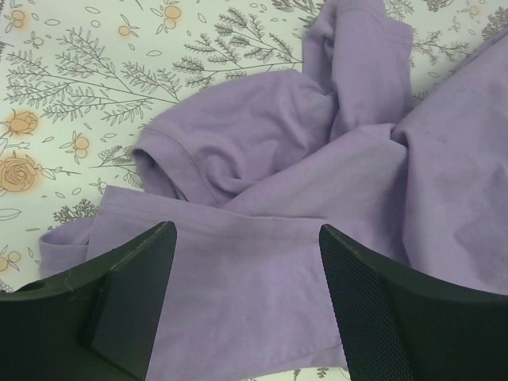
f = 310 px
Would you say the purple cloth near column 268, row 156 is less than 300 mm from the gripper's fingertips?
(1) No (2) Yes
2
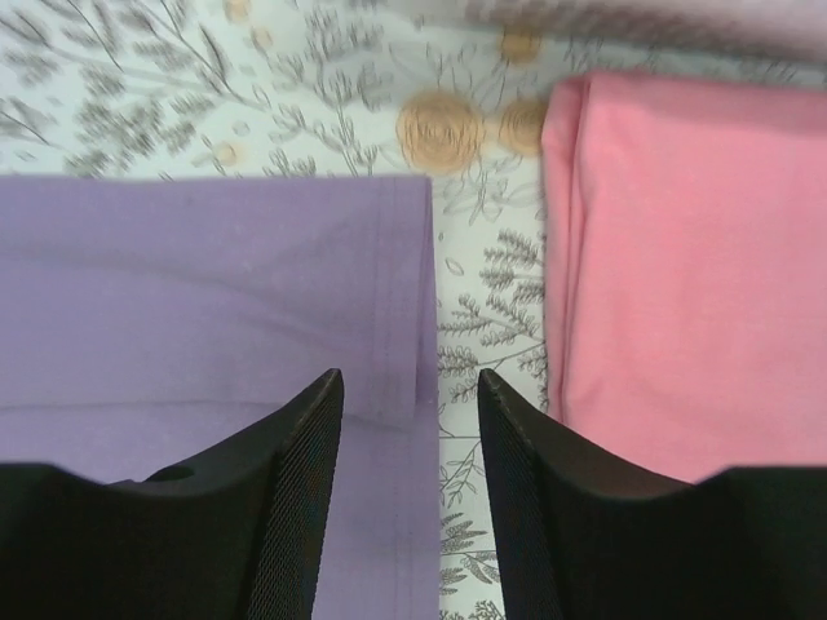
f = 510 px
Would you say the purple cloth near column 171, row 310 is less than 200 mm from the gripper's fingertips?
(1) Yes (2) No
1
